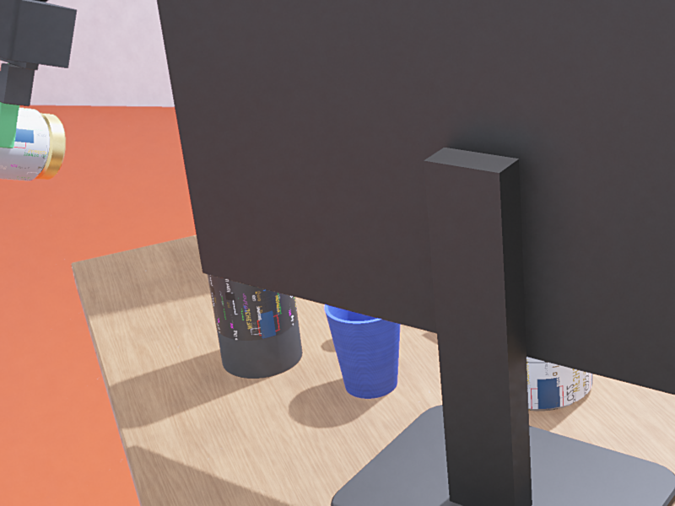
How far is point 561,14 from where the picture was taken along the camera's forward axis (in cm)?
69.3

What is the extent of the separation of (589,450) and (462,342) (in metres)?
0.180

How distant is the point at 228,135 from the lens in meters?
0.900

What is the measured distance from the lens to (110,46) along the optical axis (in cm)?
475.6

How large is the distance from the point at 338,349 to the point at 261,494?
0.153 meters

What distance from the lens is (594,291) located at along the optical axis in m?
0.759

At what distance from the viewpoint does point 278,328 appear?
1068 millimetres

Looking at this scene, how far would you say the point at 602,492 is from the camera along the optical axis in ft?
2.857

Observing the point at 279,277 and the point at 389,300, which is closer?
the point at 389,300

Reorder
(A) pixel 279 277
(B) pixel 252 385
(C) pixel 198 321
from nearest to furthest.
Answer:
(A) pixel 279 277
(B) pixel 252 385
(C) pixel 198 321

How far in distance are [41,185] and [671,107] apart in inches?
144.61

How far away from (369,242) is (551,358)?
15.5cm

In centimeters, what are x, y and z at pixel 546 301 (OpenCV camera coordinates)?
(13.7, 3.2, 78.5)

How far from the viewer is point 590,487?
2.877 ft

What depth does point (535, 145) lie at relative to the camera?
74.0 cm

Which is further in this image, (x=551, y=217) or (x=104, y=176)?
(x=104, y=176)

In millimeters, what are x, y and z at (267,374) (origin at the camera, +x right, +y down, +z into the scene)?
(-64, 110, 1082)
